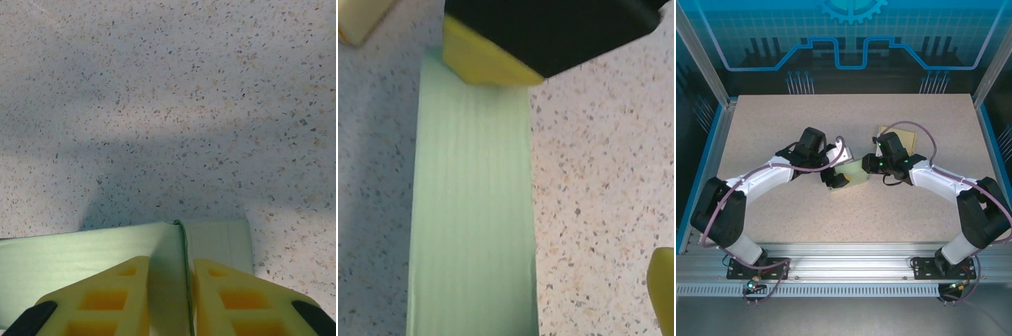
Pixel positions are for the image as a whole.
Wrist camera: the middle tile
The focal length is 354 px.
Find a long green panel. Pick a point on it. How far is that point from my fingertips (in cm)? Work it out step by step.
Where the fingertips would meet: at (490, 264), depth ≈ 9.3 cm
Long green panel: at (472, 217), depth ≈ 11.3 cm
Forward = object depth - fingertip depth = 11.3 - 9.3 = 2.0 cm
Right of the fingertips ≈ -0.5 cm
Down from the fingertips ≈ -0.8 cm
Distance = √(forward² + right² + down²) = √(2.0² + (-0.5)² + (-0.8)²) = 2.2 cm
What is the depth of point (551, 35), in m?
0.096
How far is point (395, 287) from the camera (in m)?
0.205
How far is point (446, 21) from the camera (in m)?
0.098
